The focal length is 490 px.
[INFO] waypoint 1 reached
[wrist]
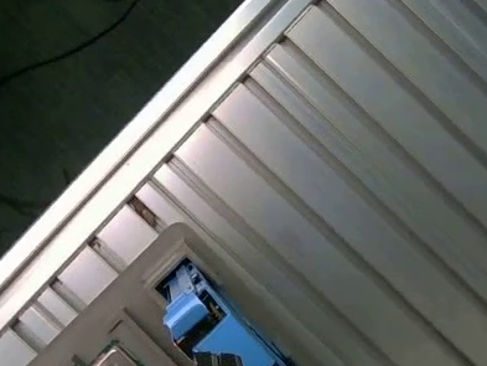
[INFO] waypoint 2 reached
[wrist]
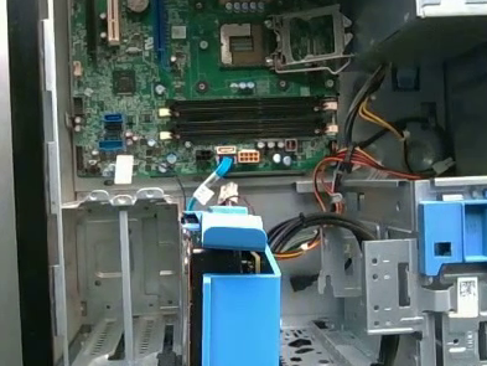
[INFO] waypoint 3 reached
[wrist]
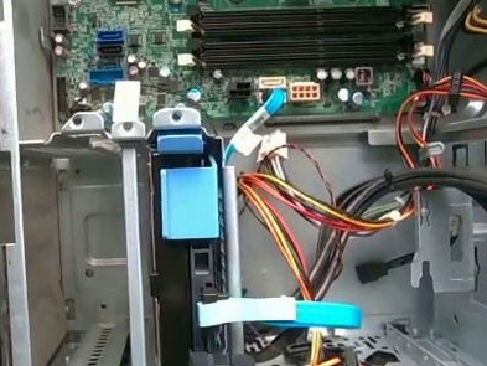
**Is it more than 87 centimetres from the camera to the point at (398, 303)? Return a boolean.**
False

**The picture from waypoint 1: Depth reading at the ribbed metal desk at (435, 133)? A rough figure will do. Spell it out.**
Thirty-eight centimetres.

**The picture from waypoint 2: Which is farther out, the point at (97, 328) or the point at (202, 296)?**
The point at (97, 328).

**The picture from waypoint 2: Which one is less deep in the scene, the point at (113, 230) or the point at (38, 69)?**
The point at (38, 69).

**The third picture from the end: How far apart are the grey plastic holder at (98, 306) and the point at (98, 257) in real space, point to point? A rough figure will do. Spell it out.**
Three centimetres.

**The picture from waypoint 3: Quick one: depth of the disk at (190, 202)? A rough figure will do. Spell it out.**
Eighteen centimetres.

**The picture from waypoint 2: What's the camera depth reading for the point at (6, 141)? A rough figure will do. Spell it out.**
Forty-five centimetres.

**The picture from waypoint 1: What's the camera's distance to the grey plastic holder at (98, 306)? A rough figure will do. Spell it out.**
Thirty-three centimetres.

